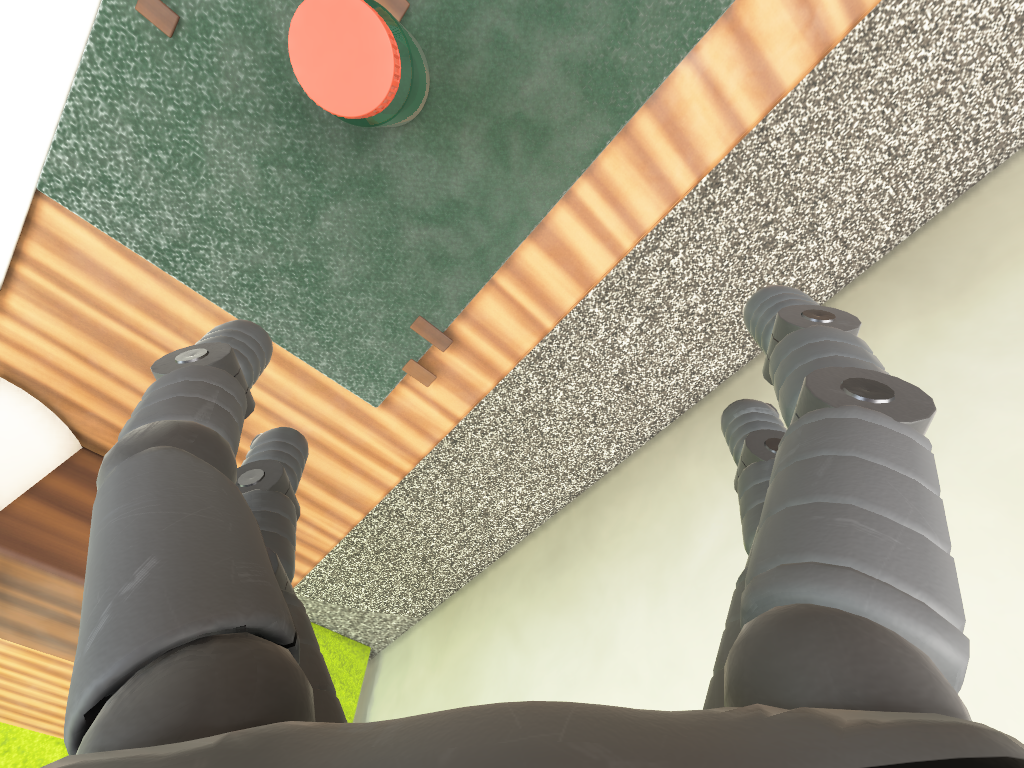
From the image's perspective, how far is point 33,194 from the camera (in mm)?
452

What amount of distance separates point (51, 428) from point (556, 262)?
26.23 inches

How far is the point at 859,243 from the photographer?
1216mm

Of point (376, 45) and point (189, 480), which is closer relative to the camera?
point (189, 480)

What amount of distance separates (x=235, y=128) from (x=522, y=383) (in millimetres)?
1056

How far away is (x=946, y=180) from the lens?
1142 millimetres

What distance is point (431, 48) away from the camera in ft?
1.305

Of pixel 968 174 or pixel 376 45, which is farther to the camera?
pixel 968 174

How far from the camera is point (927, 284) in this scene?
108.9 centimetres

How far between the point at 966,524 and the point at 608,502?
87.9cm

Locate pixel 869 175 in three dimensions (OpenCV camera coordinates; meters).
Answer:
(0.899, -0.524, 1.132)

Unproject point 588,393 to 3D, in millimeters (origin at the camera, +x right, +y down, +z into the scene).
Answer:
(244, 30, 1435)

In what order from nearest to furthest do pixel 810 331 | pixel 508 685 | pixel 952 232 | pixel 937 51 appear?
1. pixel 810 331
2. pixel 937 51
3. pixel 952 232
4. pixel 508 685

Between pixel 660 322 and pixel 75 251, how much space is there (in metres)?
1.231

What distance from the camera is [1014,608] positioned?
2.221ft

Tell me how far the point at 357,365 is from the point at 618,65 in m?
0.416

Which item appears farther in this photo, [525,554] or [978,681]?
[525,554]

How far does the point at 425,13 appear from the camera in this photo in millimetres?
385

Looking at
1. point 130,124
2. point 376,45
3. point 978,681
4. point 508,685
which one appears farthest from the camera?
point 508,685

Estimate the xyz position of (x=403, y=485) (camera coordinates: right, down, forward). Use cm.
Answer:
(-38.8, 36.3, 161.0)

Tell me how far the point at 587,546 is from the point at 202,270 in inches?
51.46

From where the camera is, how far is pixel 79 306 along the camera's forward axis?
1.691 feet

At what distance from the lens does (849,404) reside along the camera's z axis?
7.0 centimetres
